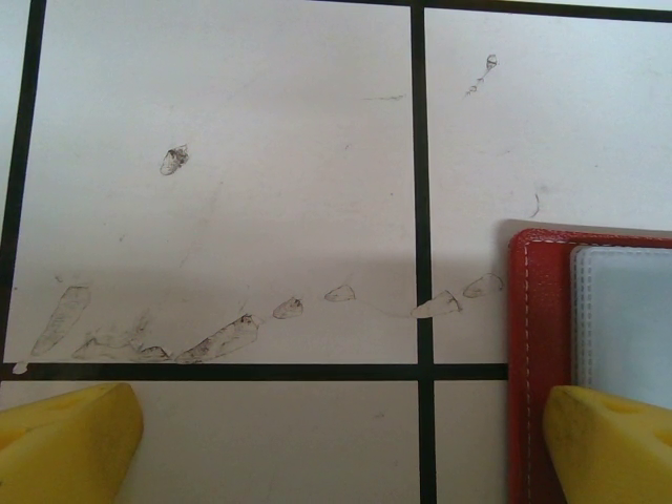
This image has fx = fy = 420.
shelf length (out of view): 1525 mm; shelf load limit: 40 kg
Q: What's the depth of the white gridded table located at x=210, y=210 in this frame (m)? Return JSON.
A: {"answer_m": 0.102}
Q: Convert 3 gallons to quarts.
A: 12 quarts
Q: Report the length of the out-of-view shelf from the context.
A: The shelf is 1525 mm long.
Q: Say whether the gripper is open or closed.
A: It is open
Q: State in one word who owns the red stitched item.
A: Unknown
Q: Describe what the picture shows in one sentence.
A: A scuffed white surface with black grid lines is seen between two yellow gripper fingers, with a red stitched item holding a pale grey panel at the right.
